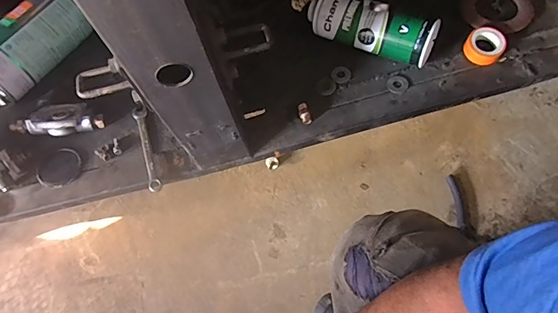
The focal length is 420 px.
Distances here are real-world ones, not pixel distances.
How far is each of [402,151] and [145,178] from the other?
598mm

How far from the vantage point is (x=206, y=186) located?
93.8 cm

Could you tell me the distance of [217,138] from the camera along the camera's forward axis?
1.559 feet

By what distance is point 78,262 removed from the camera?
0.902m

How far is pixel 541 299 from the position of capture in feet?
0.808

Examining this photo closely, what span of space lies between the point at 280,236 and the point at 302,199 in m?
0.093

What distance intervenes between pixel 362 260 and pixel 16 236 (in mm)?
857

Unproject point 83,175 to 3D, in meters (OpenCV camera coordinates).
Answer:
(-0.258, 0.026, 0.550)

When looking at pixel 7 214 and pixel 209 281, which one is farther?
pixel 209 281

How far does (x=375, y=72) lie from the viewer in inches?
22.80

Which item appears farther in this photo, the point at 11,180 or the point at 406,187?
the point at 406,187

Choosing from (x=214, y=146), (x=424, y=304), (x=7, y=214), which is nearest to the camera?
(x=424, y=304)

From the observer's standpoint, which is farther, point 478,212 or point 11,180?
point 478,212

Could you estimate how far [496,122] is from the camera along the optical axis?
36.92 inches

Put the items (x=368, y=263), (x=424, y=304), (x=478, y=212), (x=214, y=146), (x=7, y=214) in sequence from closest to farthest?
(x=424, y=304) < (x=368, y=263) < (x=214, y=146) < (x=7, y=214) < (x=478, y=212)

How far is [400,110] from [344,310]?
0.863ft

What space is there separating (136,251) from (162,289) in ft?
0.344

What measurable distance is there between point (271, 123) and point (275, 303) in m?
0.421

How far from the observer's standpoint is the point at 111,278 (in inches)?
34.77

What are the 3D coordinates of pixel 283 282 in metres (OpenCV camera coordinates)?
(0.008, 0.255, 0.840)

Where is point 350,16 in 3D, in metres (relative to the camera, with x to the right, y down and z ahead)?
(0.094, -0.184, 0.548)

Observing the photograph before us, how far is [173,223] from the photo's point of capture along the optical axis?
0.918 m

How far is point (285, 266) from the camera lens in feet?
2.802
